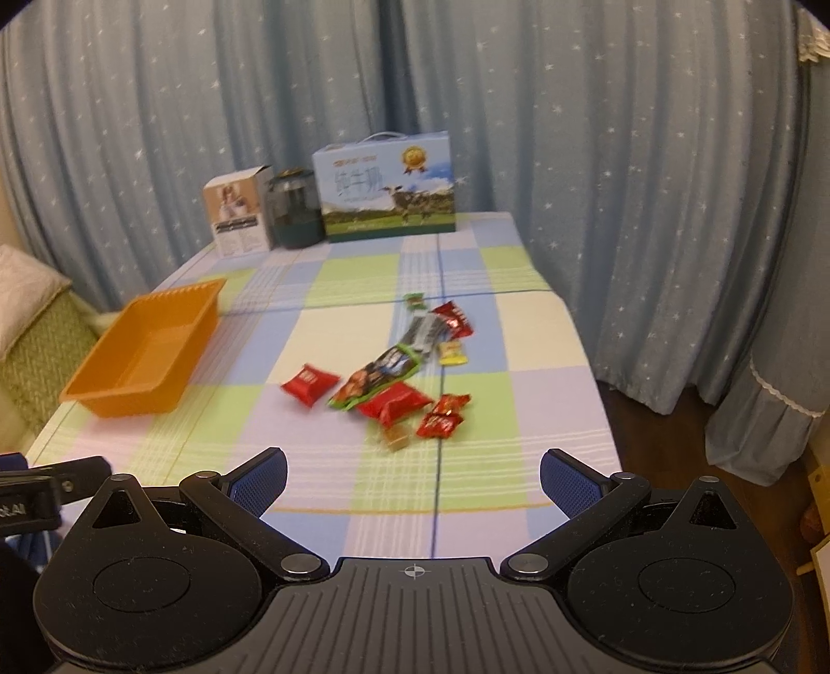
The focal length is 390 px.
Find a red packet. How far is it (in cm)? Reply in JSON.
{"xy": [310, 385], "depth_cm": 40.9}
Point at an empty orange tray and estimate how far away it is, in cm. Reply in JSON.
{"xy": [148, 348], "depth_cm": 54.9}
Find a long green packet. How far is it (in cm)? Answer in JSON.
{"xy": [379, 376], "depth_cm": 42.0}
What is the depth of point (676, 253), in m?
0.93
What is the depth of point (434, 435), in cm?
35.9
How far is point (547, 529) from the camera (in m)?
0.28
